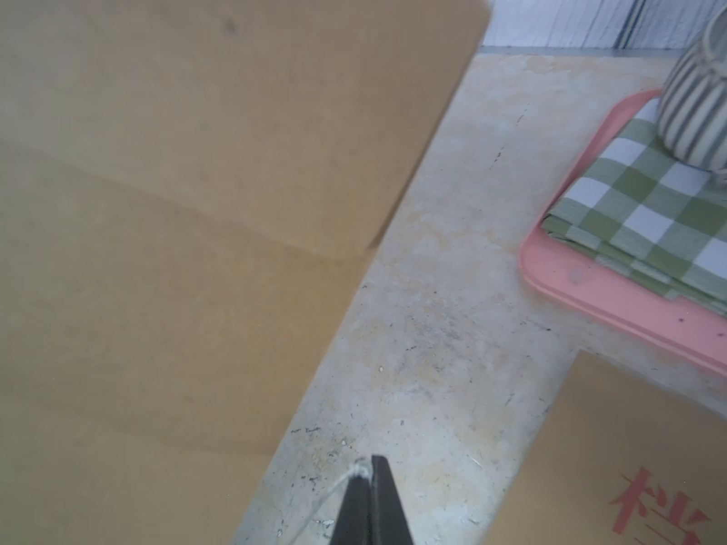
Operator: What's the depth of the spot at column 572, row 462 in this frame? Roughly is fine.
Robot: approximately 18 cm
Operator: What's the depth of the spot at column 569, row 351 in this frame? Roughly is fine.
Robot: approximately 21 cm
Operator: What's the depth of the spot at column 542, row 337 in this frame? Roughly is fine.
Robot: approximately 22 cm
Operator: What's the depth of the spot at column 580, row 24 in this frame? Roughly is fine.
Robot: approximately 35 cm
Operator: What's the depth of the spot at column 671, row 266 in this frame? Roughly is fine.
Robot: approximately 20 cm
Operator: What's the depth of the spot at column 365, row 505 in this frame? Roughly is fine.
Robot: approximately 7 cm
